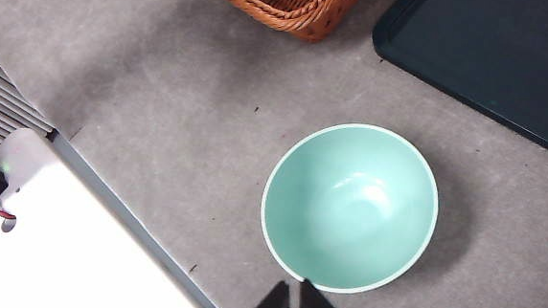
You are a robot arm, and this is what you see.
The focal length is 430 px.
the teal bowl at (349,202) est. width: 127 millimetres
